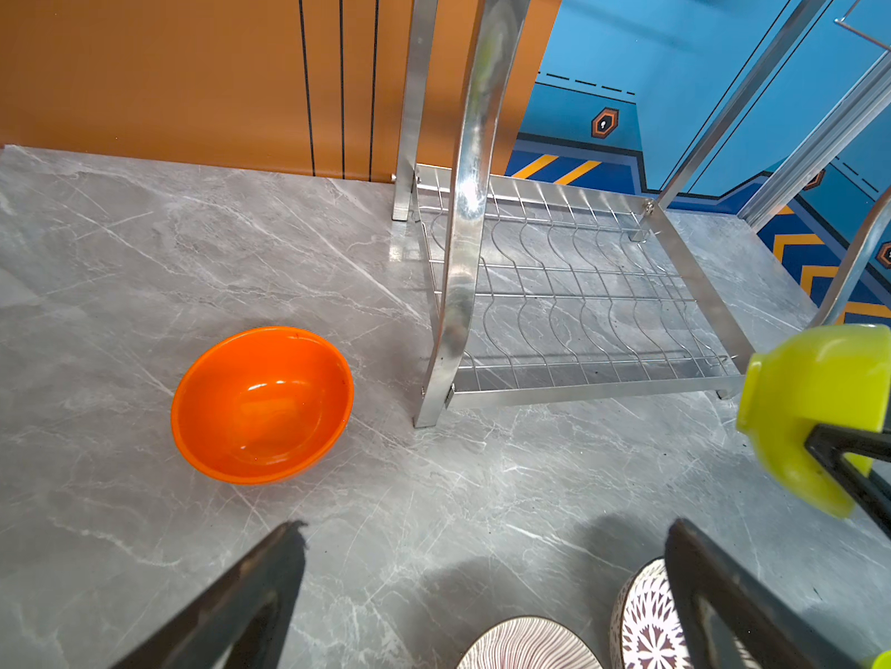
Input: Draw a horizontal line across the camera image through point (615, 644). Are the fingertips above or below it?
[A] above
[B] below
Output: [A] above
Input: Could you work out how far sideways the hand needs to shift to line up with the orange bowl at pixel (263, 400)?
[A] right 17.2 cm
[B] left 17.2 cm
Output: [B] left 17.2 cm
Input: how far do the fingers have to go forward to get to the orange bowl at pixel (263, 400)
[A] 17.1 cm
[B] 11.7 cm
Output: [A] 17.1 cm
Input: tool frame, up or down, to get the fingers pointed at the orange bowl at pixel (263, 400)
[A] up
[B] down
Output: [B] down
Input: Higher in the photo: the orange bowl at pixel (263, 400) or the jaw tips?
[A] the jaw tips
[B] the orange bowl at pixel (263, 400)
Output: [B] the orange bowl at pixel (263, 400)
